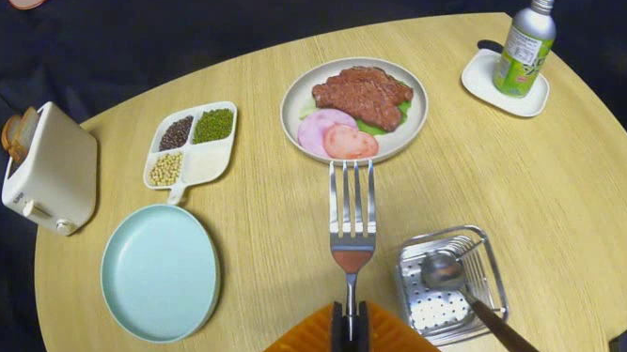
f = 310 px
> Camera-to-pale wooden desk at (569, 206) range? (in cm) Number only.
27.7
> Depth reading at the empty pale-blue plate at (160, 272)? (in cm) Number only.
34.3
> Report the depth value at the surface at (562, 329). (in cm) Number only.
21.0
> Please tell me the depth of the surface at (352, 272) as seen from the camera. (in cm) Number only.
14.3
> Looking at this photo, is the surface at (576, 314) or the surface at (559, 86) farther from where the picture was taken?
surface at (559, 86)
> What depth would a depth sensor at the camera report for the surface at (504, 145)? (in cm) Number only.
33.6
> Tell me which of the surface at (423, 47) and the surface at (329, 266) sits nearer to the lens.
surface at (329, 266)
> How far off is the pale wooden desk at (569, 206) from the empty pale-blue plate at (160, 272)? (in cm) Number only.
52.1
